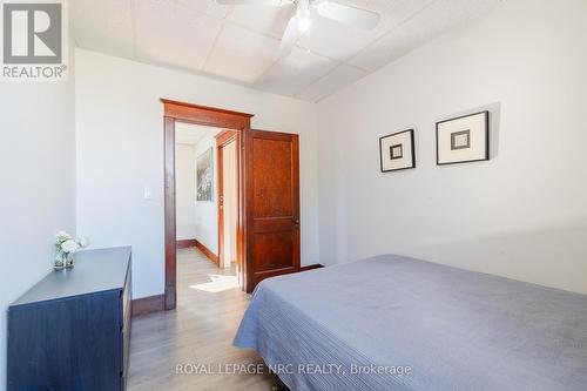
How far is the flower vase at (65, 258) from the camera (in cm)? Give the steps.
Edges: (54, 260), (74, 259)
Real size ≈ 13.8 cm
Size in the image = √((74 − 54)² + (260 − 259)²) = 20 px
Focal length ≈ 250 px
Distance = focal length × real size / size in the image = 250 × 13.8 / 20 = 172.5 cm
